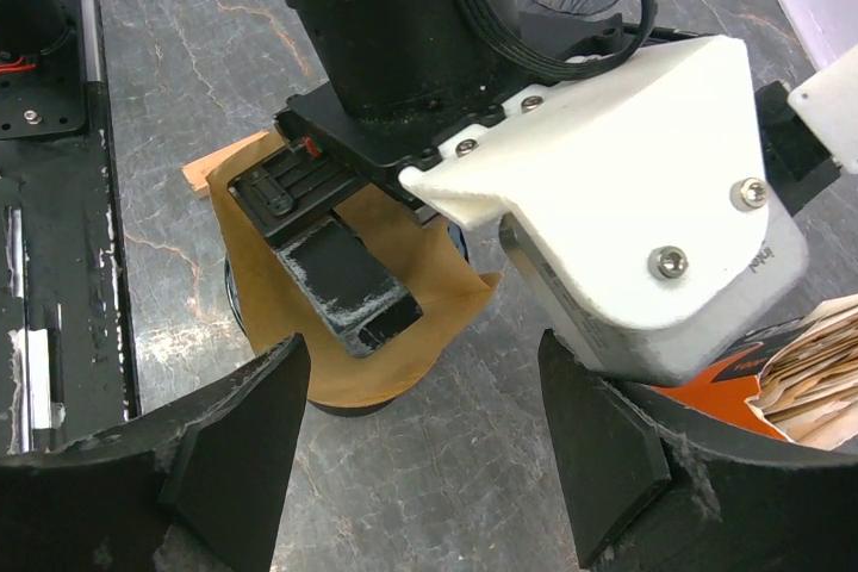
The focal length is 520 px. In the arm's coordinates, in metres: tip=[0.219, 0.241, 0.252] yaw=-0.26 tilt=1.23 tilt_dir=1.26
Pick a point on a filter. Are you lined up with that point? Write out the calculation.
Filter: pixel (283, 309)
Going straight down, the gripper lands at: (375, 419)
Offset right in the picture ≈ -0.046 m
Offset up in the picture ≈ 0.021 m
Picture right, in the arm's axes = (cos(yaw), sin(yaw)) = (cos(-0.26), sin(-0.26)) = (0.966, -0.257)
Picture up, in the arm's axes = (-sin(yaw), cos(yaw)) = (0.257, 0.966)
Move = offset right × picture right + offset up × picture up = -0.046 × (0.966, -0.257) + 0.021 × (0.257, 0.966) = (-0.039, 0.032) m
New position = tip + move = (0.219, 0.241) + (-0.039, 0.032) = (0.180, 0.273) m
Length of the move = √((-0.039)² + 0.032²) = 0.050 m
Lined up (within 0.02 m)? 0.050 ≥ 0.02, so no
